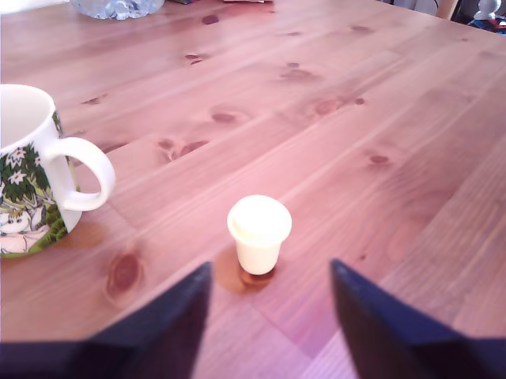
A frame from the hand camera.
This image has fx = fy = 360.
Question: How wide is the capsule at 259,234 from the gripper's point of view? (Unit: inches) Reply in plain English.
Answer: I'd put it at 1.3in.

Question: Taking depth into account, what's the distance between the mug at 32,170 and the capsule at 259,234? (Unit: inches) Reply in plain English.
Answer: Close to 5.0in.

